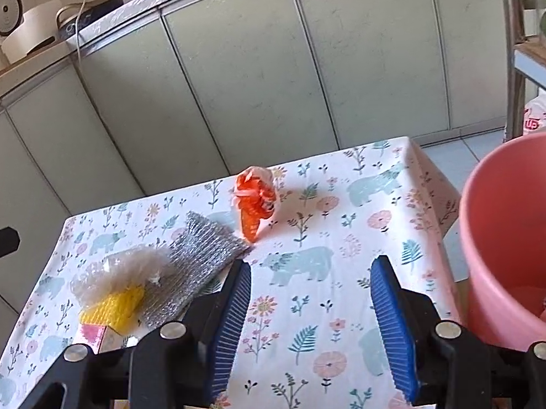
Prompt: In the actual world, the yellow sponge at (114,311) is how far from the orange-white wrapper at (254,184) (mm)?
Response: 183 millimetres

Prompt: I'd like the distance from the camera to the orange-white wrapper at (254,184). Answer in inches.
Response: 12.3 inches

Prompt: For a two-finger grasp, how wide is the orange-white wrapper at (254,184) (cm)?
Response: 3.8 centimetres

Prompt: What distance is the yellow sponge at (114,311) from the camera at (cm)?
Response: 26.0 centimetres

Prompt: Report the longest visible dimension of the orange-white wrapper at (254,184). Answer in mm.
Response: 73 millimetres

